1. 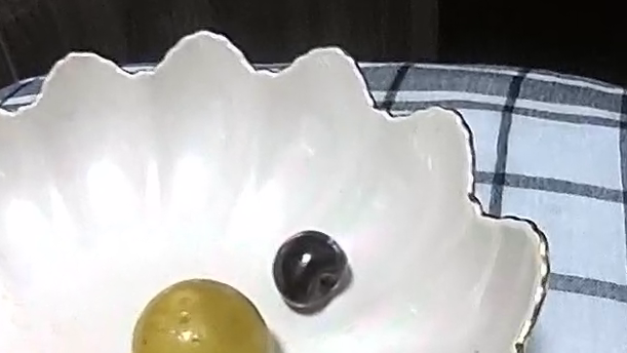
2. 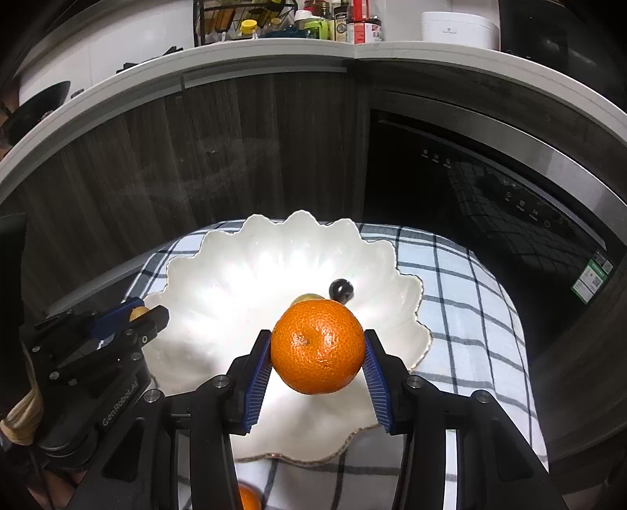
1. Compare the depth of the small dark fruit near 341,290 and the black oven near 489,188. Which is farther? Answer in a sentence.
Between the black oven near 489,188 and the small dark fruit near 341,290, the one that lies farther from the camera is the black oven.
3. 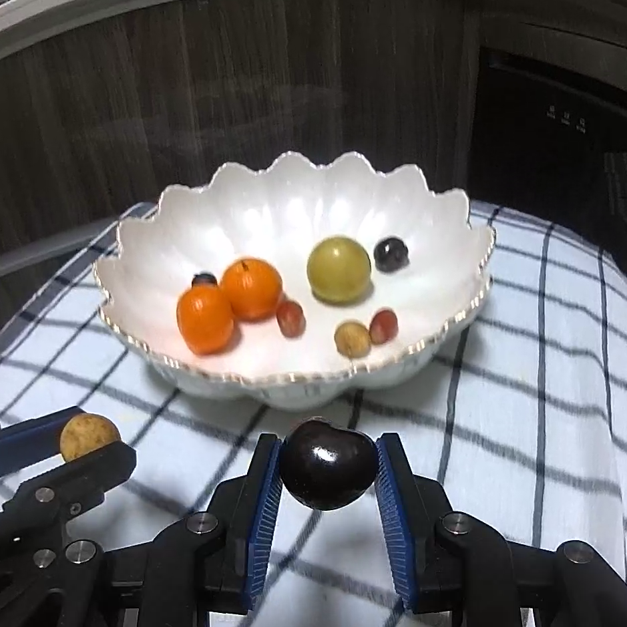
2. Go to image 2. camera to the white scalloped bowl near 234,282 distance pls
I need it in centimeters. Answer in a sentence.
Along the camera's viewing axis, the white scalloped bowl near 234,282 is 30.0 cm out.
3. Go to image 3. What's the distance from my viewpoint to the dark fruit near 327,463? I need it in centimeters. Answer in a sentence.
From the lens, the dark fruit near 327,463 is about 10.7 cm away.
